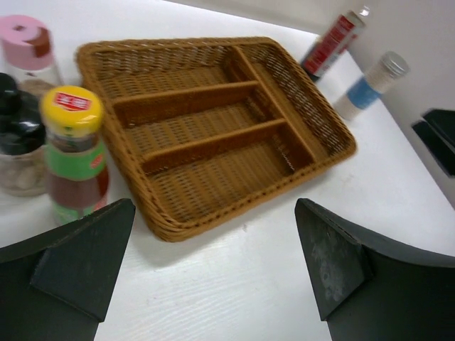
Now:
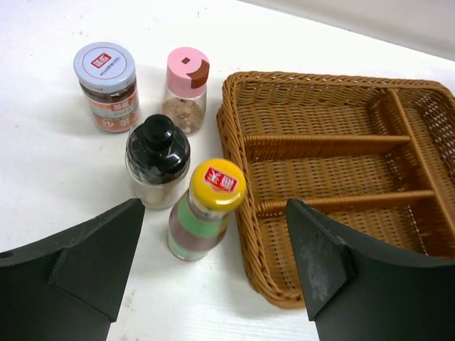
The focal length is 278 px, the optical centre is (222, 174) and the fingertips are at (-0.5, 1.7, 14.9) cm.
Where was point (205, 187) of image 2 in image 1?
[56, 109]
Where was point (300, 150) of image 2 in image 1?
[171, 110]
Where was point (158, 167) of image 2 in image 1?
[13, 132]
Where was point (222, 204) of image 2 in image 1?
[80, 123]
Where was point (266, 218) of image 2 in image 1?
[156, 174]
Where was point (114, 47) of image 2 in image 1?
out of view
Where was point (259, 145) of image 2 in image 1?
[129, 109]
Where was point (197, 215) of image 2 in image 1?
[64, 148]
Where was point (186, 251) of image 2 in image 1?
[74, 211]
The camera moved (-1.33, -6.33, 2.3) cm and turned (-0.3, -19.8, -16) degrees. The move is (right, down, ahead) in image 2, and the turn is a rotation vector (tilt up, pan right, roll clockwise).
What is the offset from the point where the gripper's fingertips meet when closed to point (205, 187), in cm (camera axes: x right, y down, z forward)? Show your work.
Match in image 1: (56, 109)
Lens distortion: small
Corrected for the turn = (56, 109) rotated by (0.3, 19.8, 16) degrees = (187, 89)
Parallax in y = 89 - 187 = -98 px
Pixels from centre = 89 - 174 = -85 px
Depth = (focal length × move down - pixels from centre × move ahead) / parallax = (278 × (-6.33) - (-85) × 2.3) / (-98) = (-1759.74 - (-195.5)) / (-98) = -1564.24 / (-98) = 16.0 cm
Right of the camera = (x - centre x) × depth / focal length = (205 - 222) × 16.0 / 278 = -1.0 cm
Down from the camera = (y - centre y) × depth / focal length = (187 - 174) × 16.0 / 278 = 0.7 cm
Offset = (right, down, depth) - fingertips = (-1.0, 0.7, 16.0) - (-0.5, 1.7, 14.9) = (-0.5, -1.0, 1.1) cm
Between the fingers? maybe
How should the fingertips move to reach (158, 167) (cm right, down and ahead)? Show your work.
Match in image 1: (13, 132)
Lens distortion: small
Corrected for the turn = (13, 132) rotated by (0.3, 19.8, 16) degrees = (151, 102)
Parallax in y = 102 - 167 = -65 px
Pixels from centre = 102 - 174 = -72 px
Depth = (focal length × move down - pixels from centre × move ahead) / parallax = (278 × (-6.33) - (-72) × 2.3) / (-65) = (-1759.74 - (-165.6)) / (-65) = -1594.14 / (-65) = 24.5 cm
Right of the camera = (x - centre x) × depth / focal length = (158 - 222) × 24.5 / 278 = -5.6 cm
Down from the camera = (y - centre y) × depth / focal length = (167 - 174) × 24.5 / 278 = -0.6 cm
Offset = (right, down, depth) - fingertips = (-5.6, -0.6, 24.5) - (-0.5, 1.7, 14.9) = (-5.1, -2.3, 9.6) cm
Between the fingers? no
